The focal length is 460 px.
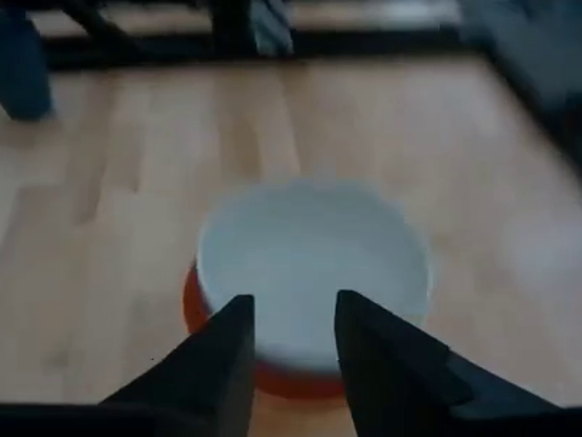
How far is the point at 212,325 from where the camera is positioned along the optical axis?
8.2cm

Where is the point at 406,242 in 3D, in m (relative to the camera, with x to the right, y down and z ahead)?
(0.076, 0.017, 0.318)

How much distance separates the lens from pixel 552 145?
56.6 cm

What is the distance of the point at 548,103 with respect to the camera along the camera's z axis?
0.584 m

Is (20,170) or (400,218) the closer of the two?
(400,218)

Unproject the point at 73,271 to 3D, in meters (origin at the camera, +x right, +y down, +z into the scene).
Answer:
(-0.198, 0.048, 0.400)

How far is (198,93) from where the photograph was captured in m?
0.608

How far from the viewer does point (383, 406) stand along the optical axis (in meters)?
0.076

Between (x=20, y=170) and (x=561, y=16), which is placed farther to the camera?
(x=561, y=16)

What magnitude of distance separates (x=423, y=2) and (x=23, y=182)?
69.5cm

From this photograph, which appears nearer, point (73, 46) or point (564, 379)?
point (564, 379)

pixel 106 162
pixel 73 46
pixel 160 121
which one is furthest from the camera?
pixel 73 46

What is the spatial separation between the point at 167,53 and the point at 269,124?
208mm

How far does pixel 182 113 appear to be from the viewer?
57.6 centimetres

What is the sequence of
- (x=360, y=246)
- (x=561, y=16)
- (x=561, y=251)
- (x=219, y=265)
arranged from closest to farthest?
(x=219, y=265)
(x=360, y=246)
(x=561, y=251)
(x=561, y=16)

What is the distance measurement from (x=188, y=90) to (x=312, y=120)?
17.4 centimetres

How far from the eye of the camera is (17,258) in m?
0.405

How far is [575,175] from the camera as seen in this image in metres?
0.532

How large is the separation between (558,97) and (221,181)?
41.7 centimetres

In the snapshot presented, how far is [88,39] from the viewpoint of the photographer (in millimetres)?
667

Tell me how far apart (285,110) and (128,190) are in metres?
0.225

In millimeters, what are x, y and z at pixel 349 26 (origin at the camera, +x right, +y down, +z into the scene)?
(88, -297, 730)

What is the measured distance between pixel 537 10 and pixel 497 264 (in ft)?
10.460
